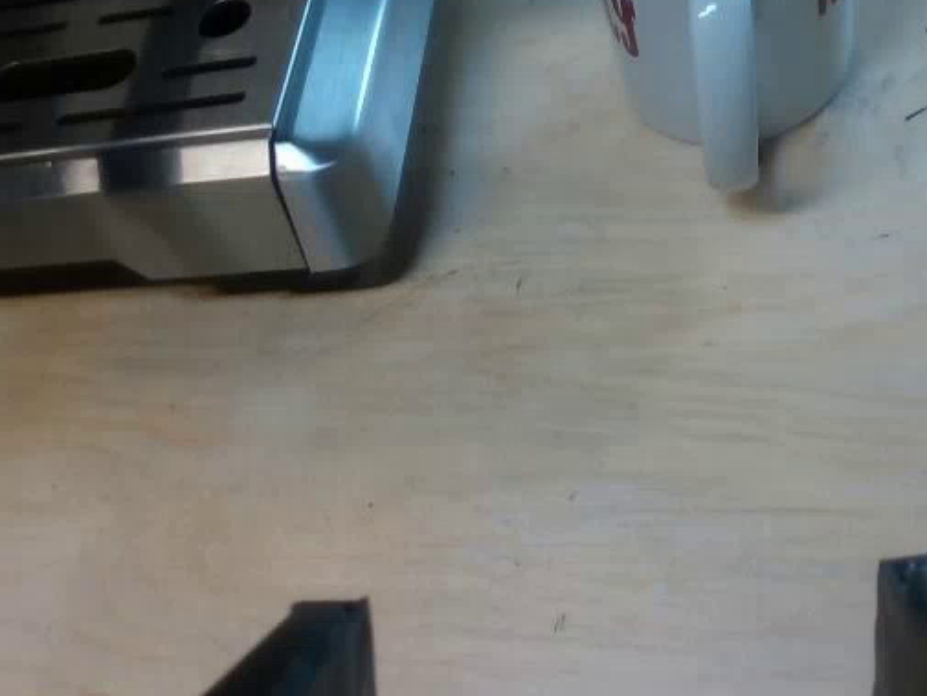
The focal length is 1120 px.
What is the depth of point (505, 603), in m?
0.304
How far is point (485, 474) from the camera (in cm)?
32.7
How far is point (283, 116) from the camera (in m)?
0.341
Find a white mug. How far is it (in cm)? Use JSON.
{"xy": [733, 37], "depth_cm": 30.2}
